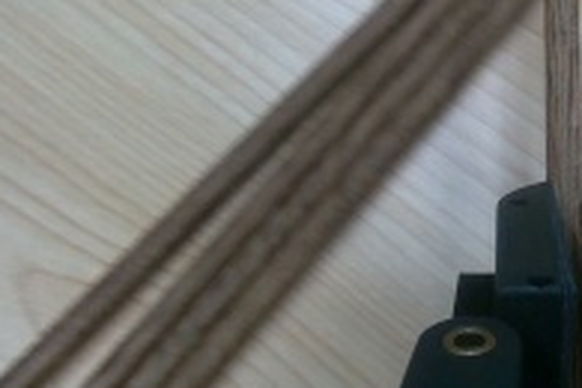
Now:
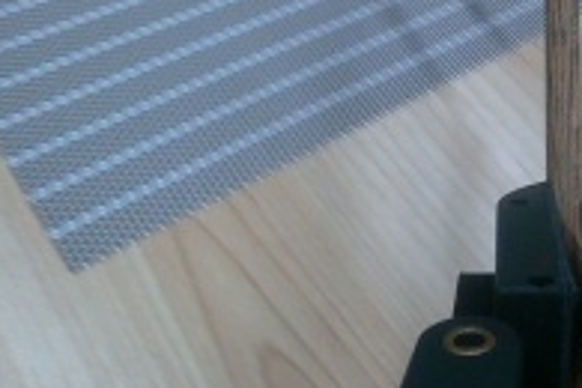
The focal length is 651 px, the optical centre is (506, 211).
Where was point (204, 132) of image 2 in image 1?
out of view
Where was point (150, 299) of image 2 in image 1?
out of view
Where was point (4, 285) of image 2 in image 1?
out of view
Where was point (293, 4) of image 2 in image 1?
out of view
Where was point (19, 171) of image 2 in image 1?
out of view
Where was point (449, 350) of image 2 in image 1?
on the gripper
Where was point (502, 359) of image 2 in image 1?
on the gripper
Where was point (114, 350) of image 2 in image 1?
out of view
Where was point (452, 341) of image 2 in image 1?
on the gripper
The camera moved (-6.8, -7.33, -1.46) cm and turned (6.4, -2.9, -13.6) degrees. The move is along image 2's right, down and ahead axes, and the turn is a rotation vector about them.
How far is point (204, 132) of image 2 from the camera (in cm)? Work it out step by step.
In image 1: out of view, so can't triangulate
Estimated depth ≈ 18.5 cm
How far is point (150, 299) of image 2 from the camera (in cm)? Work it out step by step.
In image 1: out of view, so can't triangulate
Estimated depth ≈ 16.1 cm
